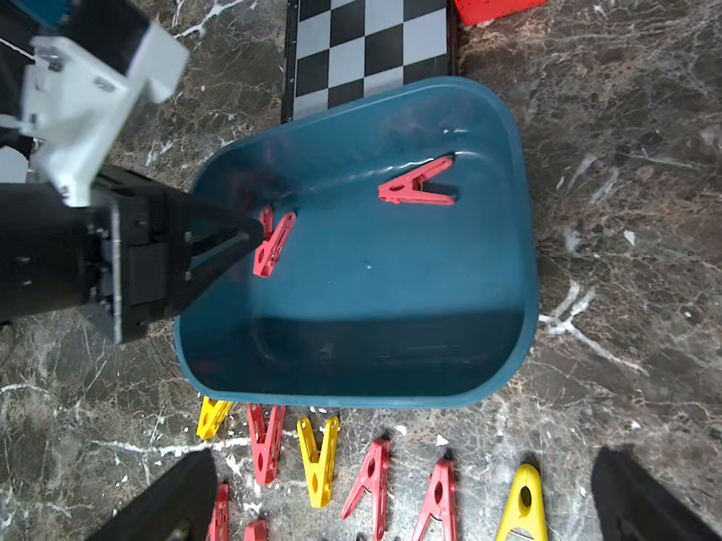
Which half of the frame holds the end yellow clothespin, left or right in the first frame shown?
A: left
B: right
A

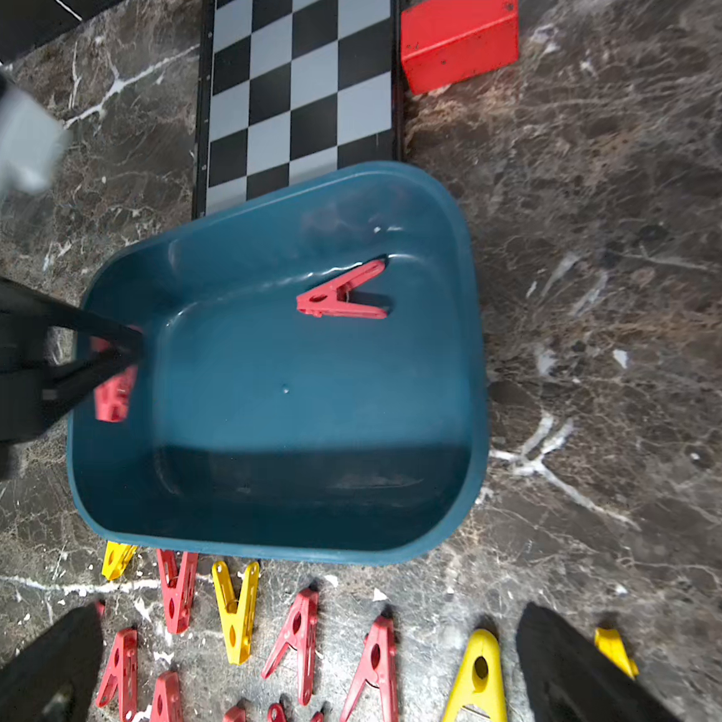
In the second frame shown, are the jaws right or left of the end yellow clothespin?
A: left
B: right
A

